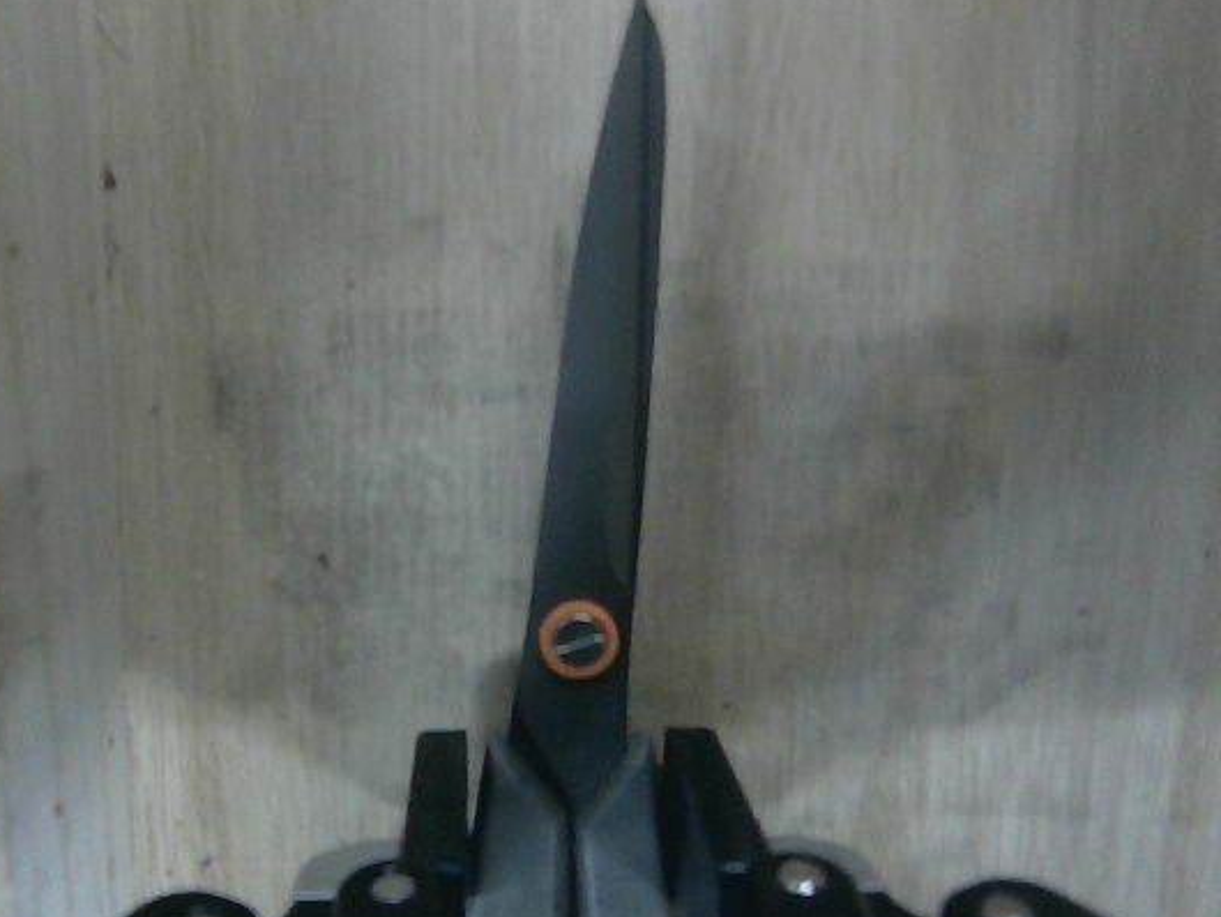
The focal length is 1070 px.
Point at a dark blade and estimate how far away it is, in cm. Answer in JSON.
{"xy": [567, 729], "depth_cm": 13.7}
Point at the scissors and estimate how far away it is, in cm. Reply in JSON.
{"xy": [613, 885], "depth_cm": 13.2}
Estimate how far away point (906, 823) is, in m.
0.156
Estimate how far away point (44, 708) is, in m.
0.135
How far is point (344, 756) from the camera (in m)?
0.155
